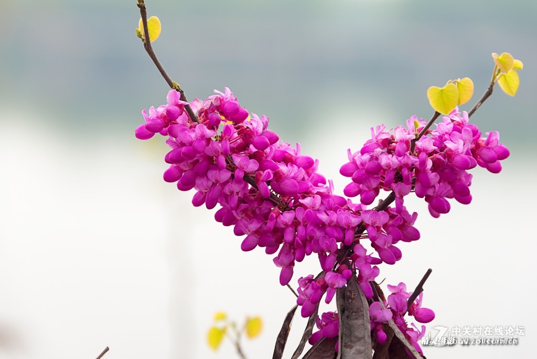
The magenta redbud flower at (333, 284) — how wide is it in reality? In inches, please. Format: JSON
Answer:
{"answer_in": 0.3}
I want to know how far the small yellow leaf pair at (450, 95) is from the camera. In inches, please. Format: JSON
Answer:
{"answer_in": 11.7}
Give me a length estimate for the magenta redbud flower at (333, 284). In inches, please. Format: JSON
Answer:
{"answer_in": 0.5}
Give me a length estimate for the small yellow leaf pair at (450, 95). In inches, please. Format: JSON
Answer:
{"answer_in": 0.7}
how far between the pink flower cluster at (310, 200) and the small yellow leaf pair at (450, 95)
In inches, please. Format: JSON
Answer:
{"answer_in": 2.8}
